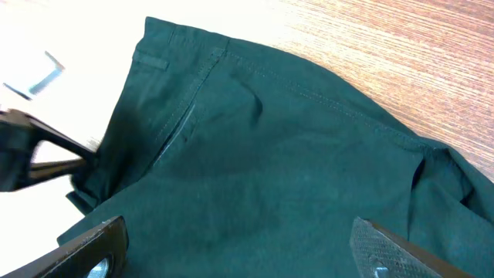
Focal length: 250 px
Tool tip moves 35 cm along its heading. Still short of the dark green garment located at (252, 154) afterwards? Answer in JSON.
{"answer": false}
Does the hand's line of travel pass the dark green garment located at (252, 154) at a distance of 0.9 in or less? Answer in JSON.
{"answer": false}
